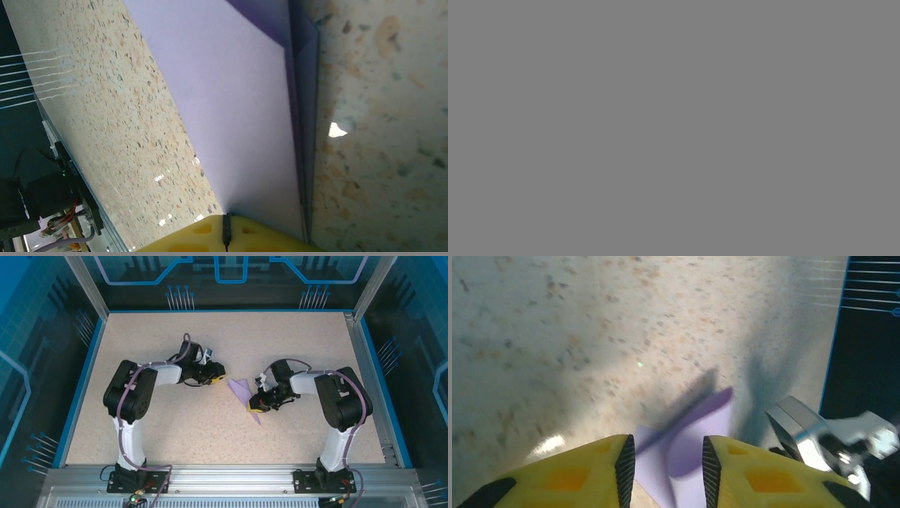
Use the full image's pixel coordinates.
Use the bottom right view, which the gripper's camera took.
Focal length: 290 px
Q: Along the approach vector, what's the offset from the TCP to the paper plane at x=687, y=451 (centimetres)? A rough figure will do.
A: approx. 3 cm
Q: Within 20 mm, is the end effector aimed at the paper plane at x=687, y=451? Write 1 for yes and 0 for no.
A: 0
